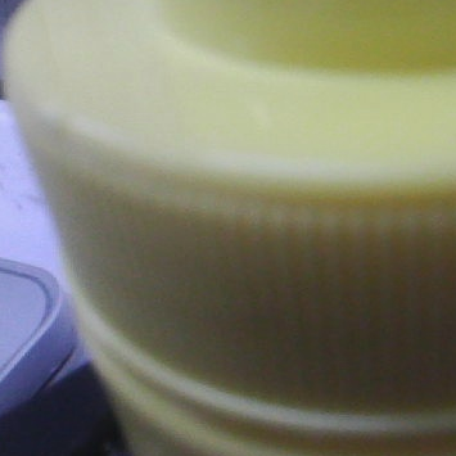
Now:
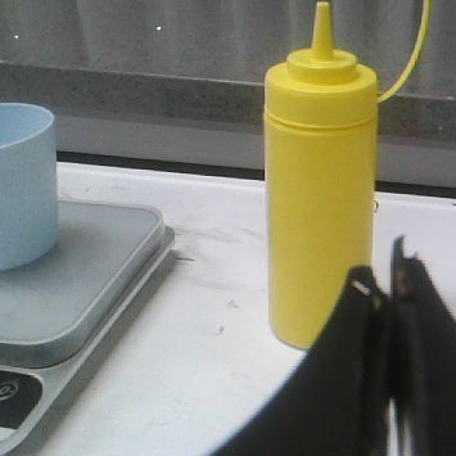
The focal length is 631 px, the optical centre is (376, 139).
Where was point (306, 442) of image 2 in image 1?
on the gripper
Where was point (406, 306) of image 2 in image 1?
on the gripper
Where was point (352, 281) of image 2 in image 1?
on the gripper
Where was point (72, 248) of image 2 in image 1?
out of view
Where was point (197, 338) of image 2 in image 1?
out of view
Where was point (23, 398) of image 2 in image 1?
out of view
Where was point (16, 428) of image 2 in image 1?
out of view
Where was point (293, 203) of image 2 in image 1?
out of view
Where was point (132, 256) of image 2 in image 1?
out of view
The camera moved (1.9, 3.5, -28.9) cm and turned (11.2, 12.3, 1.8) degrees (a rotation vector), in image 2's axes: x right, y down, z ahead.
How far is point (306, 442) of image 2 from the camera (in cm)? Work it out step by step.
In image 1: it moves with the camera, so can't triangulate
Estimated depth ~ 6.3 cm
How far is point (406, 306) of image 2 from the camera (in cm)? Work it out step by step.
In image 1: it moves with the camera, so can't triangulate
Estimated depth ~ 9.4 cm
